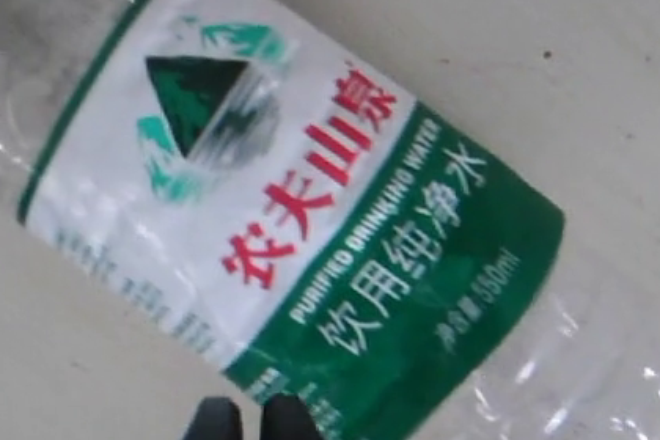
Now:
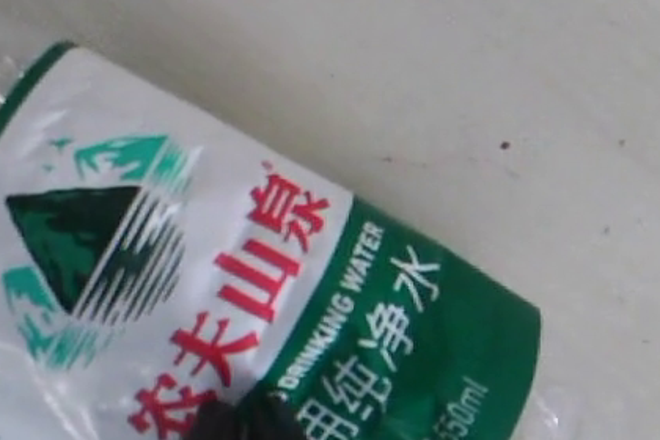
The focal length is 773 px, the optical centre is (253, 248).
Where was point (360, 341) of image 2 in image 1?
[417, 209]
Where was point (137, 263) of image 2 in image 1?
[242, 123]
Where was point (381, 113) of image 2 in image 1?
[444, 25]
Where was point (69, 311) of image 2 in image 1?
[185, 156]
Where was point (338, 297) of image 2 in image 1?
[401, 171]
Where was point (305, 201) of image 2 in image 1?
[378, 95]
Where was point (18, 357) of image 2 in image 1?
[142, 190]
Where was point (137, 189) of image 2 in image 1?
[247, 64]
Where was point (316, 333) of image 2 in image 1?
[381, 199]
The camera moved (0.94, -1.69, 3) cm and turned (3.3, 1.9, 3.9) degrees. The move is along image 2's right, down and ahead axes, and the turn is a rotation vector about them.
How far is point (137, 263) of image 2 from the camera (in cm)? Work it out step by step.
Match in image 1: (242, 123)
Lens distortion: small
With the camera's turn undone = (242, 123) rotated by (-3.3, -1.9, -3.9) degrees = (210, 170)
Parallax in y = 170 - 263 = -93 px
Pixels from centre = 170 - 248 = -78 px
Depth = (focal length · move down - pixels from centre · move ahead) / parallax = (773 · (-1.69) - (-78) · 3) / (-93) = (-1306.37 - (-234)) / (-93) = -1072.37 / (-93) = 11.5 cm
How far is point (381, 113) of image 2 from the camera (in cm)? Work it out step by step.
Match in image 1: (444, 25)
Lens distortion: small
With the camera's turn undone = (444, 25) rotated by (-3.3, -1.9, -3.9) degrees = (401, 63)
Parallax in y = 63 - 113 = -50 px
Pixels from centre = 63 - 248 = -185 px
Depth = (focal length · move down - pixels from centre · move ahead) / parallax = (773 · (-1.69) - (-185) · 3) / (-50) = (-1306.37 - (-555)) / (-50) = -751.37 / (-50) = 15.0 cm
